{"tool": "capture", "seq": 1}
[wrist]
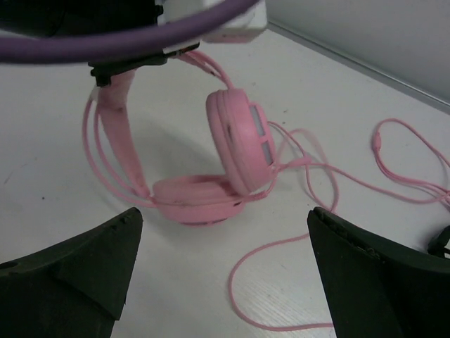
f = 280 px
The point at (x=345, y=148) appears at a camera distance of 48.2 cm.
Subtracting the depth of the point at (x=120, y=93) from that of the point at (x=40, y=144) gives 21.2 cm.
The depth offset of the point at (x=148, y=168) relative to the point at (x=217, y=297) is 9.1 cm.
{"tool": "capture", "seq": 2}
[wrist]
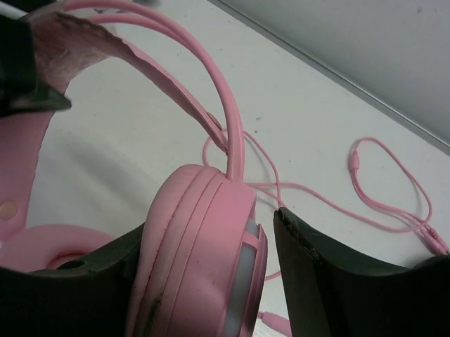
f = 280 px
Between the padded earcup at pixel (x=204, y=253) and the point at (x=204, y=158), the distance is 31.4 cm.
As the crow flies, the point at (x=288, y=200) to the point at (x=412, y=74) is 35.7 cm.
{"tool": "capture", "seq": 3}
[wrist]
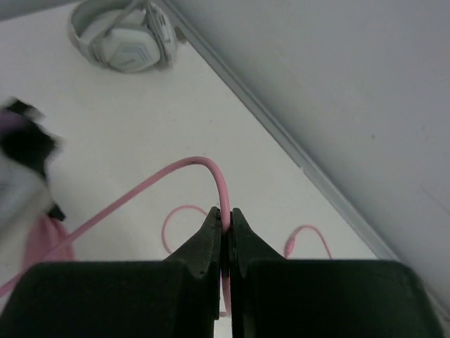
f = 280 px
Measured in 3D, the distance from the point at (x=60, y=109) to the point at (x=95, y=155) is 11.7 cm.
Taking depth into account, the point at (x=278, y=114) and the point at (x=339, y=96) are 16.9 cm apart.
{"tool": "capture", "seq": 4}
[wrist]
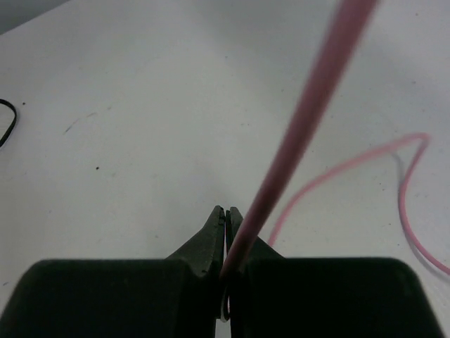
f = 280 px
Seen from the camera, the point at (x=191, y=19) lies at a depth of 37.9 cm.
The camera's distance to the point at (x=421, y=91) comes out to 27.0 cm.
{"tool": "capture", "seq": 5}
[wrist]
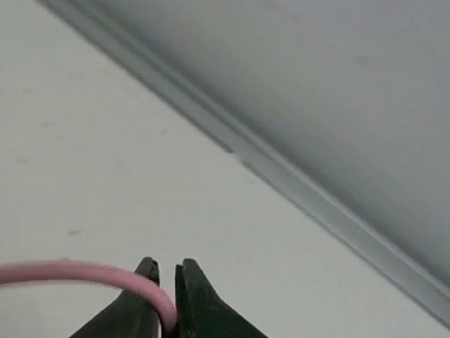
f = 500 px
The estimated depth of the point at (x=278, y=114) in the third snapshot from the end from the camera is 68.5 cm.
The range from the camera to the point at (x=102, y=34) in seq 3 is 52.0 cm.
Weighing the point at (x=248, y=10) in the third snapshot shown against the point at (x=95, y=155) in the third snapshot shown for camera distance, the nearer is the point at (x=95, y=155) in the third snapshot shown.
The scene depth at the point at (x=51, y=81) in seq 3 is 54.0 cm.
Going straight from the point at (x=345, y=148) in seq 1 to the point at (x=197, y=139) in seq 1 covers 25.9 cm.
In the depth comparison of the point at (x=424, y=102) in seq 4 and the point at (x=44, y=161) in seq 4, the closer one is the point at (x=424, y=102) in seq 4.
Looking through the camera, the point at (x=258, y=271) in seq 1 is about 38.7 cm away.
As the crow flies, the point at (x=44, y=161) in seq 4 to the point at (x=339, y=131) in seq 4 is 32.2 cm.
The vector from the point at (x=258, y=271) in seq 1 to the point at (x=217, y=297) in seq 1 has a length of 6.5 cm.
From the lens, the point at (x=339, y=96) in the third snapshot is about 54.8 cm away.
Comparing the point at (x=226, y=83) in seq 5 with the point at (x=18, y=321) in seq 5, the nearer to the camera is the point at (x=18, y=321) in seq 5.
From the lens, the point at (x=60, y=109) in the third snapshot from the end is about 52.3 cm away.
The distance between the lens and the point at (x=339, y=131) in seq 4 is 26.7 cm.
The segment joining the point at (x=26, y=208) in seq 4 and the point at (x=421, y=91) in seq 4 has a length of 42.0 cm.
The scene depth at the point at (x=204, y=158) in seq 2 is 40.0 cm.
